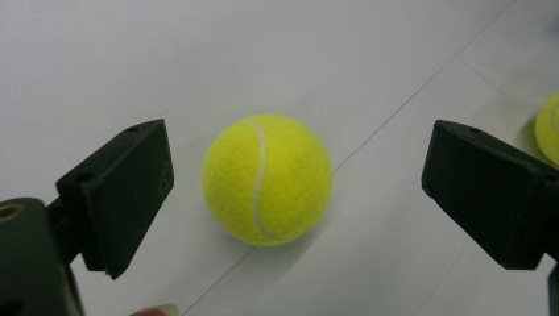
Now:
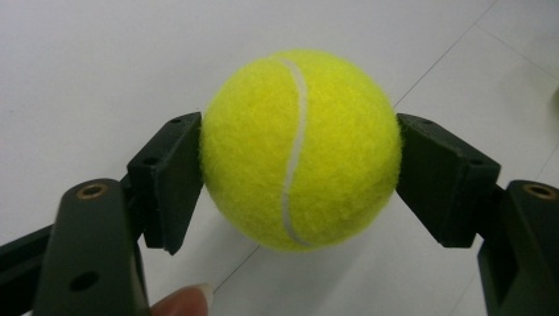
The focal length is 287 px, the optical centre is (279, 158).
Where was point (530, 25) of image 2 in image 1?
[507, 59]
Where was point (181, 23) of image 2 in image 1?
[181, 46]
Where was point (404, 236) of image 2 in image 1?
[372, 255]
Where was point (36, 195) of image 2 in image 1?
hidden
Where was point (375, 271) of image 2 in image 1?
[343, 286]
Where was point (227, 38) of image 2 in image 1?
[223, 63]
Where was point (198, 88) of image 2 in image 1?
[194, 111]
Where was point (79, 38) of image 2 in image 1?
[87, 58]
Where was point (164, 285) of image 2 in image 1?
[156, 291]
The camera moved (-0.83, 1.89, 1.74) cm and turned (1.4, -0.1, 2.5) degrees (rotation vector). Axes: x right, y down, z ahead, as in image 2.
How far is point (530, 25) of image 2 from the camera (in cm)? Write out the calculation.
Match in image 1: (507, 59)
Lens distortion: small
Without the rotation = (507, 59) rotated by (-1.4, 0.1, -2.5) degrees = (502, 57)
Parallax in y = 57 - 25 = 32 px
Pixels from centre = 57 - 158 = -101 px
Depth = (focal length · move down - pixels from centre · move ahead) / parallax = (287 · 1.89 - (-101) · 1.74) / 32 = (542.43 - (-175.74)) / 32 = 718.17 / 32 = 22.4 cm
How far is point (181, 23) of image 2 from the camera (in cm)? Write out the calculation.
Match in image 1: (181, 46)
Lens distortion: small
Without the rotation = (181, 46) rotated by (-1.4, 0.1, -2.5) degrees = (178, 58)
Parallax in y = 58 - 23 = 35 px
Pixels from centre = 58 - 158 = -100 px
Depth = (focal length · move down - pixels from centre · move ahead) / parallax = (287 · 1.89 - (-100) · 1.74) / 35 = (542.43 - (-174)) / 35 = 716.43 / 35 = 20.5 cm
